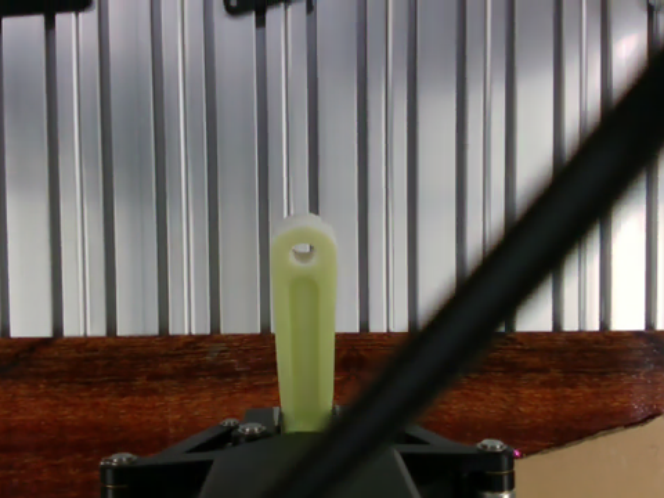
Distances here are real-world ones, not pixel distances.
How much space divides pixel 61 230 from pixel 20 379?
118 mm

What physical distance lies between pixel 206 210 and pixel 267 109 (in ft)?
0.303

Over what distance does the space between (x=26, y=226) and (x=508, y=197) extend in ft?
1.241

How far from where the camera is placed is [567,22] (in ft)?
1.684

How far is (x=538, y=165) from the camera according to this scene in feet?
1.684

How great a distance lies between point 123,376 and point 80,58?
9.67 inches

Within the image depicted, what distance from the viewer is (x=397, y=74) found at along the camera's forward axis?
500mm

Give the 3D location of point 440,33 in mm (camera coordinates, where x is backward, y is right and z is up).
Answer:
(-503, 86, 170)

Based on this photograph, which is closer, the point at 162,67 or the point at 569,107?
the point at 162,67

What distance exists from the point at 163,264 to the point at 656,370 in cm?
41.0

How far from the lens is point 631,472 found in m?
0.520

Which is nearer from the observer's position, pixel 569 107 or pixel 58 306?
pixel 58 306

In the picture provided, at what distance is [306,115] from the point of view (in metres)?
0.493

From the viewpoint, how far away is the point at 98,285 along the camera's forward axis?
0.478 meters

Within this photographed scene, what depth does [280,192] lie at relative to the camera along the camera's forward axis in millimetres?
492

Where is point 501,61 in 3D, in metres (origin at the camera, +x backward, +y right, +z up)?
(-0.508, 0.135, 0.150)

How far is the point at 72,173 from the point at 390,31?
0.271 meters

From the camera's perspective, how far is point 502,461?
0.133 meters

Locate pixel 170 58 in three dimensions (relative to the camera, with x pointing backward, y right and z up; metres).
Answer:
(-0.481, -0.124, 0.146)

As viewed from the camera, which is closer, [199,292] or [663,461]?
[199,292]

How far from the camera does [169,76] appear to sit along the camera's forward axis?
1.578 feet
